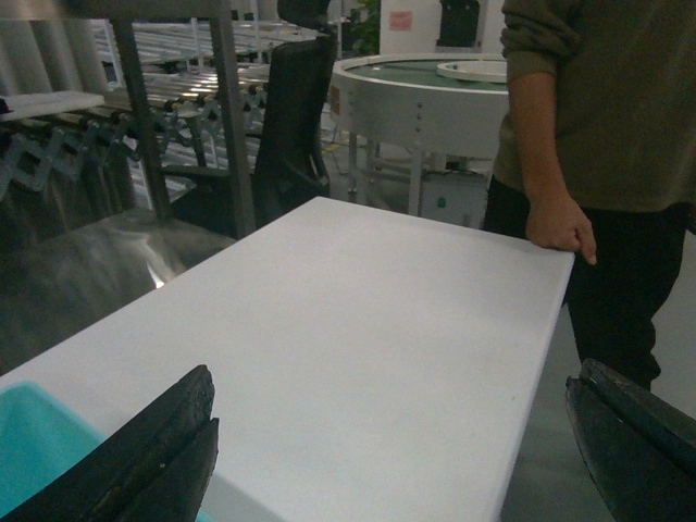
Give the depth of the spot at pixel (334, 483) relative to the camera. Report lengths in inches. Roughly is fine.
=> The camera is 14 in from the spot at pixel (334, 483).
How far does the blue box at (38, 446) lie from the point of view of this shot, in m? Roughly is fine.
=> Approximately 0.32 m.
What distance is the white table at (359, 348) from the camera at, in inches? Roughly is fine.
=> I'd estimate 20 in.
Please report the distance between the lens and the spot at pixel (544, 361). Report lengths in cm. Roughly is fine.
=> The spot at pixel (544, 361) sits about 51 cm away.
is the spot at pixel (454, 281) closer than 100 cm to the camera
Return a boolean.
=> True
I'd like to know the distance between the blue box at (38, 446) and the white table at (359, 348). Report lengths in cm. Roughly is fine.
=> About 31 cm apart.
